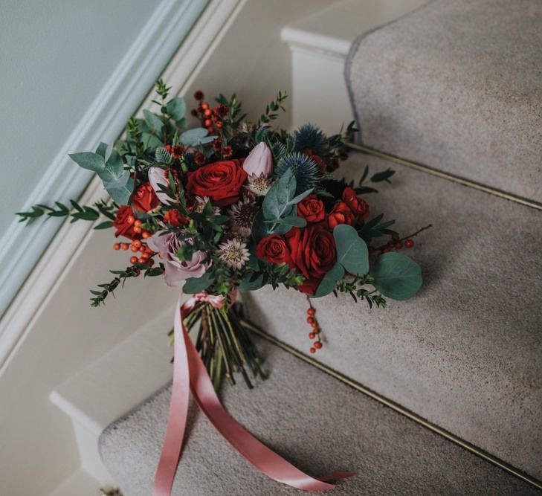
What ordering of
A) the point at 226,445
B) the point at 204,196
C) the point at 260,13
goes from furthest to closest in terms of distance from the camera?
the point at 260,13 → the point at 226,445 → the point at 204,196

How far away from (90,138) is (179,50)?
244 mm

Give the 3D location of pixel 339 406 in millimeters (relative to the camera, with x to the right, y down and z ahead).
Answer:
(123, 284, 1055)

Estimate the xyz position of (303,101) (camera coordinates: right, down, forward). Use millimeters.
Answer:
(76, -342, 1374)

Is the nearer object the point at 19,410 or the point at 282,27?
the point at 19,410

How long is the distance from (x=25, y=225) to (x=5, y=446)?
1.34 feet

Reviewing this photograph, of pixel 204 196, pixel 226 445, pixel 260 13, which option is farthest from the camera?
pixel 260 13

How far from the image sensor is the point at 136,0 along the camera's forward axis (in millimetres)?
1017

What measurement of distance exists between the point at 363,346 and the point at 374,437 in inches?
6.1

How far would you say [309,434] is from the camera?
1.01m

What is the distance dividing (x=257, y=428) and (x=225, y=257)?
38 cm

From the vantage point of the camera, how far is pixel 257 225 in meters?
0.82

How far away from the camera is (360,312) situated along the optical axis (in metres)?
1.00

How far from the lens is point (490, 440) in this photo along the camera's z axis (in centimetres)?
94

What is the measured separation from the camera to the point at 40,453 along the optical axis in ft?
3.70

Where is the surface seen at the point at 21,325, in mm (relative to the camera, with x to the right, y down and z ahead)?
(-421, 130, 991)

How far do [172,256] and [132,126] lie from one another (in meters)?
0.25

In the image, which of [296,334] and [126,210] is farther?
[296,334]

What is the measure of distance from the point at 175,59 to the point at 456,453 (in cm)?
85

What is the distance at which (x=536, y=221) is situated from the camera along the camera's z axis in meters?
1.09

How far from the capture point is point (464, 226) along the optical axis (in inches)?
43.2

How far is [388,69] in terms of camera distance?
1.17m

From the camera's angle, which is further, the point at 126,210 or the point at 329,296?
the point at 329,296
